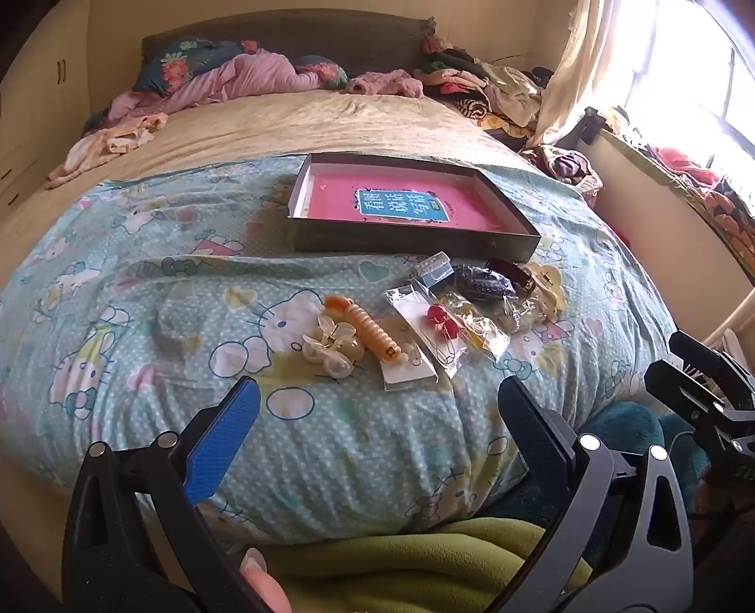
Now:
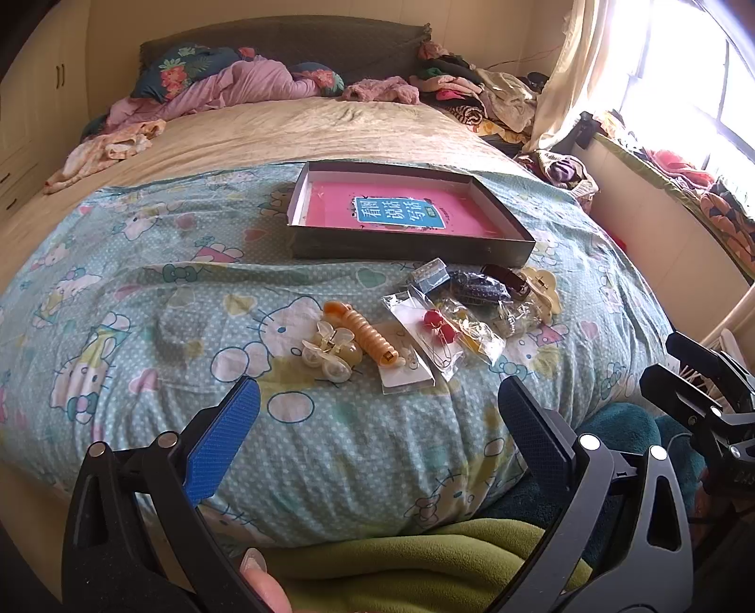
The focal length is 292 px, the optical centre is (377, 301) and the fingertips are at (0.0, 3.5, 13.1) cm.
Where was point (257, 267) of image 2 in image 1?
[257, 260]
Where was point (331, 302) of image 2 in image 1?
[332, 296]
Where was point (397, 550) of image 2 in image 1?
[398, 549]
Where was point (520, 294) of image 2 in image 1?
[525, 289]
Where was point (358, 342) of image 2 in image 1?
[360, 337]
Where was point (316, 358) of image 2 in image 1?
[316, 353]
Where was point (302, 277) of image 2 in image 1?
[303, 271]
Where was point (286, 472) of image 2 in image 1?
[286, 469]
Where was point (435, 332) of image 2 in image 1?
[438, 327]
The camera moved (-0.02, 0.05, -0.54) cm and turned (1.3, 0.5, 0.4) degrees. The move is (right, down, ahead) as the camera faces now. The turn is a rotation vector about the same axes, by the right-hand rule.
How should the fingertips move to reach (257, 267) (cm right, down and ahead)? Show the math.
Match in image 1: (257, 260)
Lens distortion: small
Without the rotation = (257, 260) rotated by (-1.3, -0.5, -0.4) degrees = (254, 267)
Disparity in x = 254 - 257 = -3 px, too small to triangulate
Depth ≈ 26.2 cm
Right of the camera ≈ -11.5 cm
Down from the camera ≈ -3.2 cm
From the fingertips = (right, down, depth) - fingertips = (-11.5, -3.2, 26.2) - (0.0, 3.5, 13.1) = (-11.5, -6.7, 13.1) cm
Between the fingers? no
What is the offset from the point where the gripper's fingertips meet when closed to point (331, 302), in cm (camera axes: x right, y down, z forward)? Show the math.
Match in image 1: (332, 296)
Lens distortion: small
Without the rotation = (332, 296) rotated by (-1.3, -0.5, -0.4) degrees = (329, 303)
Disparity in x = 329 - 331 = -2 px, too small to triangulate
Depth ≈ 24.8 cm
Right of the camera = (x - centre x) · depth / focal length = (331 - 377) · 24.8 / 292 = -3.9 cm
Down from the camera = (y - centre y) · depth / focal length = (302 - 301) · 24.8 / 292 = 0.1 cm
From the fingertips = (right, down, depth) - fingertips = (-3.9, 0.1, 24.8) - (0.0, 3.5, 13.1) = (-3.9, -3.4, 11.7) cm
Between the fingers? no
